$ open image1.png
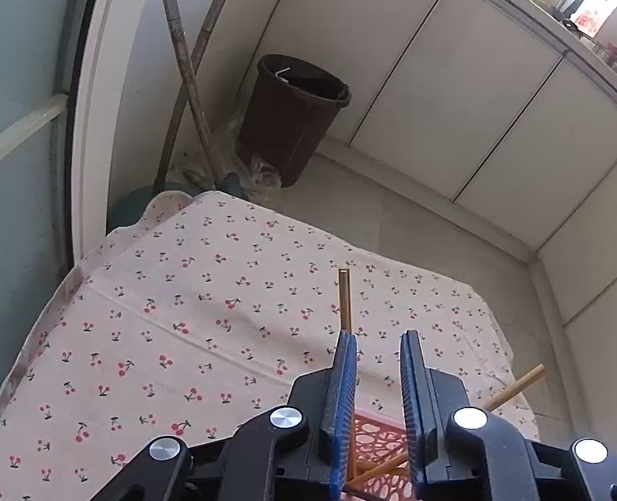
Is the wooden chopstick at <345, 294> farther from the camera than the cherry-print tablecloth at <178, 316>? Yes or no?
No
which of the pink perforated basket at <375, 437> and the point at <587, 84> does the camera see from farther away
The point at <587, 84>
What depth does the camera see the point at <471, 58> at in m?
Approx. 0.951 metres
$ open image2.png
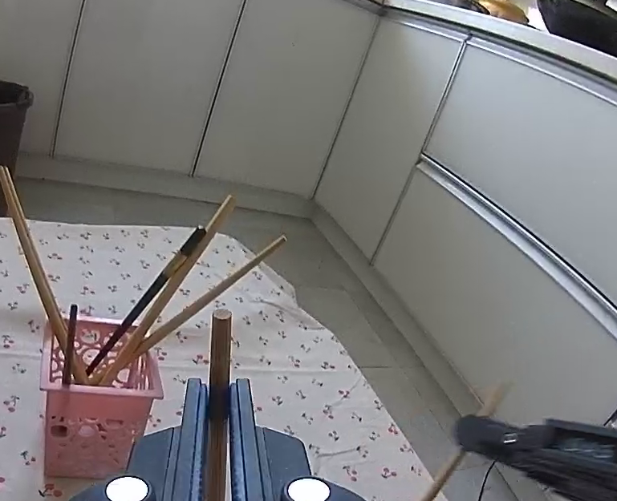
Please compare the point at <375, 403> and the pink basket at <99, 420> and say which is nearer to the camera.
The pink basket at <99, 420>
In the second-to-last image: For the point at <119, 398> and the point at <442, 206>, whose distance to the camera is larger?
The point at <442, 206>
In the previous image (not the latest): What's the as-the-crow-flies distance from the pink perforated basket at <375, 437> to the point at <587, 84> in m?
Approx. 1.178 metres
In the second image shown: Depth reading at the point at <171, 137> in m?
Approx. 1.300 metres
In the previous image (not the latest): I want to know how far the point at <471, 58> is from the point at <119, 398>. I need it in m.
Approx. 1.123 metres
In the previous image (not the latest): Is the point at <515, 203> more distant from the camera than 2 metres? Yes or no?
No
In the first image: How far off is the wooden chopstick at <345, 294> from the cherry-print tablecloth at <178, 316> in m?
Approx. 0.217 metres
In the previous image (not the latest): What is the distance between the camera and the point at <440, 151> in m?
Approx. 1.160 metres
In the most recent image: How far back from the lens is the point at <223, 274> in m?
Approx. 0.628 metres
